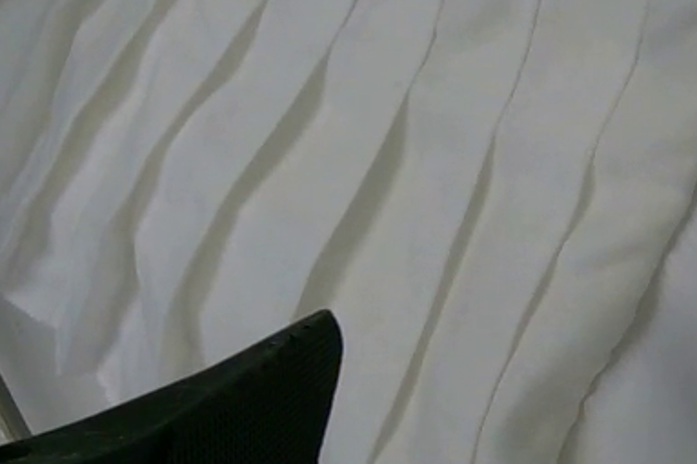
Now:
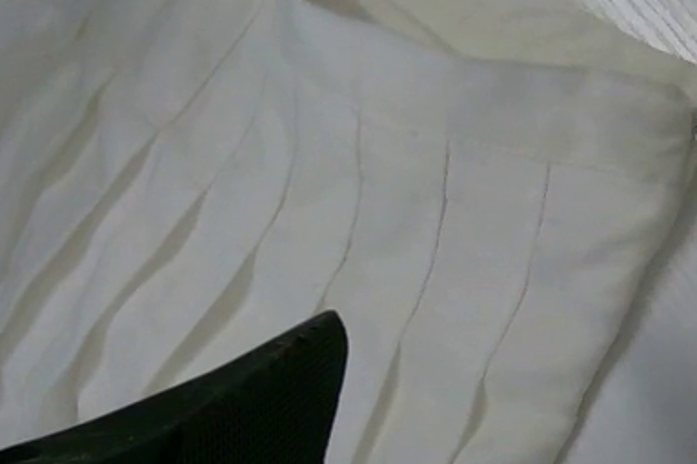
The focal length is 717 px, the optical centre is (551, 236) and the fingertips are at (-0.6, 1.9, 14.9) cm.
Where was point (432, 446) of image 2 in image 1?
[536, 236]
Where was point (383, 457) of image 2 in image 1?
[481, 257]
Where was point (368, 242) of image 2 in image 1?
[456, 31]
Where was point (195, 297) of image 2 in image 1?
[262, 113]
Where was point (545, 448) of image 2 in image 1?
[659, 225]
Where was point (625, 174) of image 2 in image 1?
out of view
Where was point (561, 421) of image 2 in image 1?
[677, 195]
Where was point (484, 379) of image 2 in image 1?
[593, 159]
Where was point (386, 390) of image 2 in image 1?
[480, 187]
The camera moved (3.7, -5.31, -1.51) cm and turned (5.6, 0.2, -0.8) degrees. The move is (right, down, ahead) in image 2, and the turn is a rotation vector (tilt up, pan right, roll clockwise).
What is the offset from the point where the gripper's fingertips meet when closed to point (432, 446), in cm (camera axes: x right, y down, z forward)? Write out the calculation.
Match in image 1: (536, 236)
Lens distortion: small
Corrected for the turn = (536, 236) rotated by (-5.6, -0.2, 0.8) degrees = (533, 306)
Parallax in y = 306 - 446 = -140 px
Pixels from centre = 306 - 236 = 70 px
Depth = (focal length × move down - pixels from centre × move ahead) / parallax = (717 × (-5.31) - 70 × (-1.51)) / (-140) = (-3807.27 - (-105.7)) / (-140) = -3701.57 / (-140) = 26.4 cm
Right of the camera = (x - centre x) × depth / focal length = (432 - 551) × 26.4 / 717 = -4.4 cm
Down from the camera = (y - centre y) × depth / focal length = (446 - 236) × 26.4 / 717 = 7.7 cm
Offset = (right, down, depth) - fingertips = (-4.4, 7.7, 26.4) - (-0.6, 1.9, 14.9) = (-3.8, 5.8, 11.5) cm
If I closed now, would that point be between the fingertips? no
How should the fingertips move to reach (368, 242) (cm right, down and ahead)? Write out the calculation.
Match in image 1: (456, 31)
Lens distortion: small
Corrected for the turn = (456, 31) rotated by (-5.6, -0.2, 0.8) degrees = (458, 104)
Parallax in y = 104 - 242 = -138 px
Pixels from centre = 104 - 236 = -132 px
Depth = (focal length × move down - pixels from centre × move ahead) / parallax = (717 × (-5.31) - (-132) × (-1.51)) / (-138) = (-3807.27 - 199.32) / (-138) = -4006.59 / (-138) = 29.0 cm
Right of the camera = (x - centre x) × depth / focal length = (368 - 551) × 29.0 / 717 = -7.4 cm
Down from the camera = (y - centre y) × depth / focal length = (242 - 236) × 29.0 / 717 = 0.2 cm
Offset = (right, down, depth) - fingertips = (-7.4, 0.2, 29.0) - (-0.6, 1.9, 14.9) = (-6.8, -1.7, 14.1) cm
If I closed now, would that point be between the fingertips? no
